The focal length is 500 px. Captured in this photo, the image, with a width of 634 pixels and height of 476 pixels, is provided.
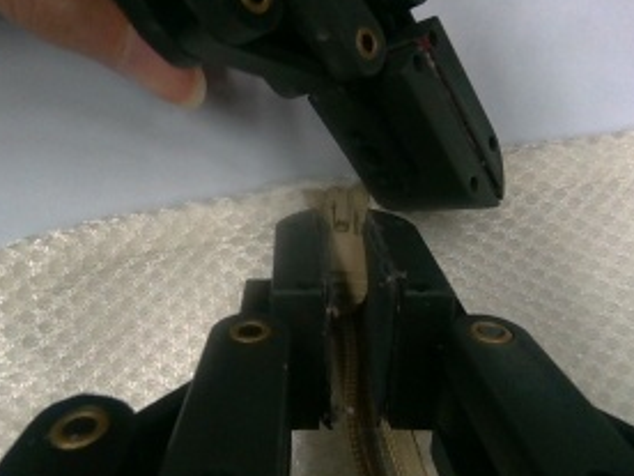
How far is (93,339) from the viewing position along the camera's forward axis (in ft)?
0.342

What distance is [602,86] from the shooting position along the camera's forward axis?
0.467 ft

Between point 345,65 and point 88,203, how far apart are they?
0.255ft

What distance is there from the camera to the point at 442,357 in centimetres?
7.1

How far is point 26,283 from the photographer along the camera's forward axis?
10.5 cm

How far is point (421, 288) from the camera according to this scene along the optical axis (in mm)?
70

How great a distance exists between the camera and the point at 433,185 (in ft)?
0.311

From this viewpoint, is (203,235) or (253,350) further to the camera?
(203,235)

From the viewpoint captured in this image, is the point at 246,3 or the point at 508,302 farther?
the point at 508,302

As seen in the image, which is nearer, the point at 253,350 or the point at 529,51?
the point at 253,350

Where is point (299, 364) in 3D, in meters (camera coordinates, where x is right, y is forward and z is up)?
(-0.003, 0.073, -0.018)

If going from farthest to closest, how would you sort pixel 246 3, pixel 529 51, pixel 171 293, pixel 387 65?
pixel 529 51 > pixel 171 293 > pixel 387 65 > pixel 246 3

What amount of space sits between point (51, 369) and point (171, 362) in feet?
0.083

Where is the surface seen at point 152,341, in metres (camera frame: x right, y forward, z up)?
(-0.035, 0.105, -0.022)

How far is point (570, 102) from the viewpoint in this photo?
14.0cm

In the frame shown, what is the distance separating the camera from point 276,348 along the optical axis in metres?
0.064

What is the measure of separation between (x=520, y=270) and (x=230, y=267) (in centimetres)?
6.6

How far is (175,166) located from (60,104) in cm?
3.7

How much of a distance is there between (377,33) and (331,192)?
0.038m

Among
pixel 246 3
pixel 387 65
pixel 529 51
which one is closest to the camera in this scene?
pixel 246 3

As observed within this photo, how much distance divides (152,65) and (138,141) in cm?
3.7

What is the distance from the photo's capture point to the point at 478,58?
0.470 feet

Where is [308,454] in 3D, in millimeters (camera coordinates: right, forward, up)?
(-2, 91, -39)
